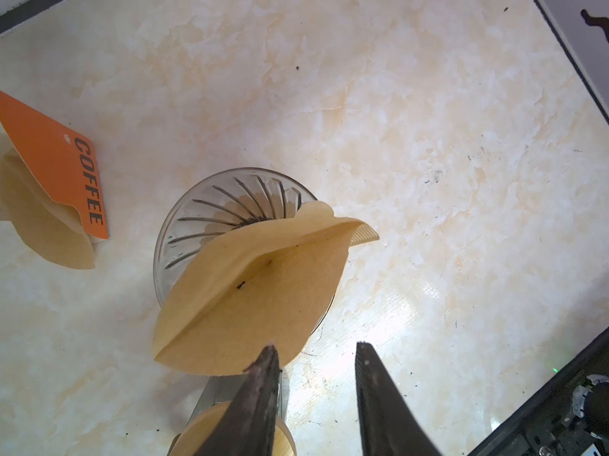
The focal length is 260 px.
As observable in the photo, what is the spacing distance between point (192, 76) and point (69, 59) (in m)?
0.138

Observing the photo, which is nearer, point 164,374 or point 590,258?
point 164,374

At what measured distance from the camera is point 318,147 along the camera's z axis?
1.034 feet

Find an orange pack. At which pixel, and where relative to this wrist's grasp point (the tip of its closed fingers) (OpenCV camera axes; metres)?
(60,158), offset (-0.229, -0.108, 0.148)

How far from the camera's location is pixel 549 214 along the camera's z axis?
0.332 metres

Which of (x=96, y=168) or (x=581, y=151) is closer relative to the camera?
(x=96, y=168)

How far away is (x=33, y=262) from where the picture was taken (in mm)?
298

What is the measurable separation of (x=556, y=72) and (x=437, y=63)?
0.177 meters

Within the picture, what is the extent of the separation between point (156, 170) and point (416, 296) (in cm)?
34.8

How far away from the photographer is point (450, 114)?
32.5cm

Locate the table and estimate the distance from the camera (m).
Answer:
(459, 118), 0.325 m

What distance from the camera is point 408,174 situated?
1.054ft

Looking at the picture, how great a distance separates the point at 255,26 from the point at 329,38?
94 mm

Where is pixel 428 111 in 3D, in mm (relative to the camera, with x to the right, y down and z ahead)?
(163, -144, 323)

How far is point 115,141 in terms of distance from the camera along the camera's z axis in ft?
0.991

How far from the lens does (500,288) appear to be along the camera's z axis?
327 millimetres

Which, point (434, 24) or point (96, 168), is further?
point (434, 24)

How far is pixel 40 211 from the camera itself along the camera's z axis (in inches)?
8.87

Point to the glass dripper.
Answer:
(199, 220)

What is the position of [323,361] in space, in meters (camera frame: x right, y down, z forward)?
(0.024, 0.150, 0.314)
